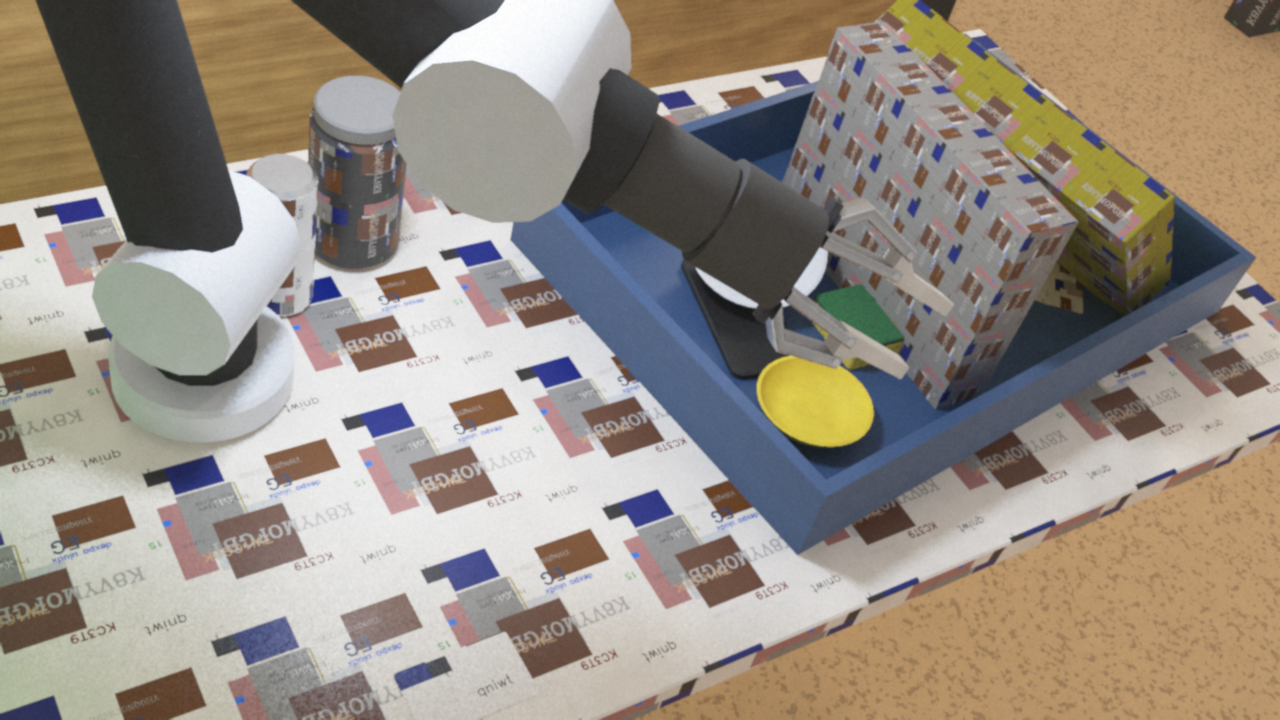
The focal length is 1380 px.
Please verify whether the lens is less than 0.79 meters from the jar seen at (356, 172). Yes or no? no
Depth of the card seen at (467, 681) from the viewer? 0.943 meters
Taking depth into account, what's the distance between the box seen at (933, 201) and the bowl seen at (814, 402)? 0.197 meters
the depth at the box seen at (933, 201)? 1.155 meters
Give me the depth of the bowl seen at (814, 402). 1.184 meters
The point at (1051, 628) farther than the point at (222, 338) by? 1.102 meters
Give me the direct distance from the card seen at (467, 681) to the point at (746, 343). 0.414 meters
